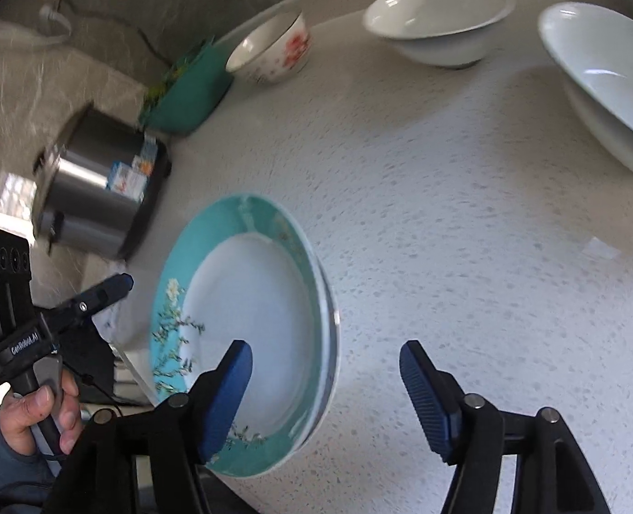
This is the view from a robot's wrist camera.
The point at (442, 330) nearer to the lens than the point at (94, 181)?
yes
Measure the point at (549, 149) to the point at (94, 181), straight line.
About 0.570 m.
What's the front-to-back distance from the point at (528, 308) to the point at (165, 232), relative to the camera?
Just about 0.234 m.
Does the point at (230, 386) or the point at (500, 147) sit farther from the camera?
Probably the point at (500, 147).
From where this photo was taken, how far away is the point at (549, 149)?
Approximately 0.146 m.
